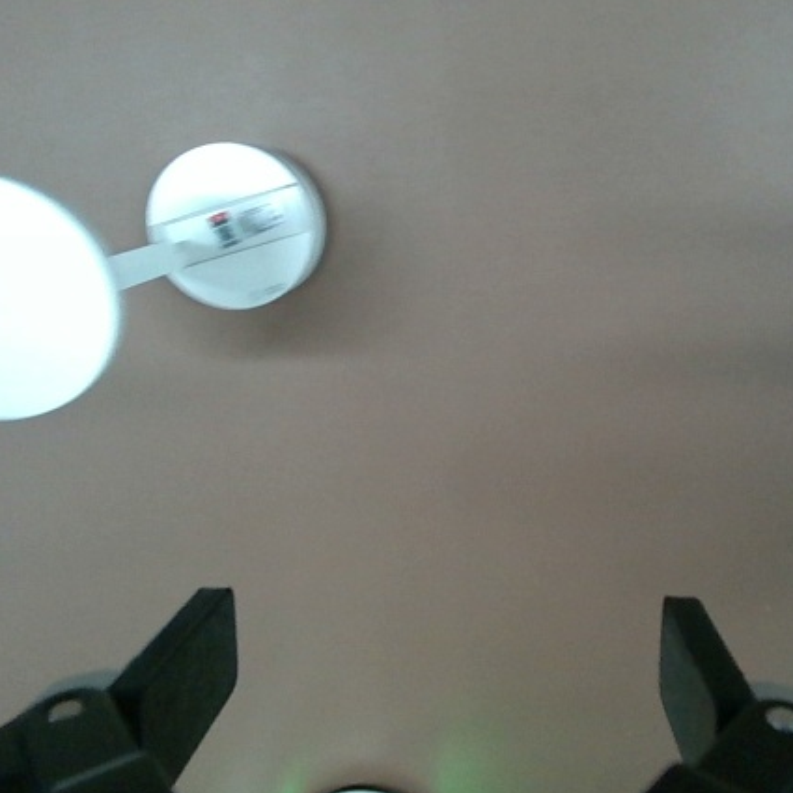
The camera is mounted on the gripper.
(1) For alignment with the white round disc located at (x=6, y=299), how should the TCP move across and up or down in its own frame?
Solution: left: 21.9 cm / up: 7.7 cm
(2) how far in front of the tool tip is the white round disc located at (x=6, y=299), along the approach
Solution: 18.0 cm
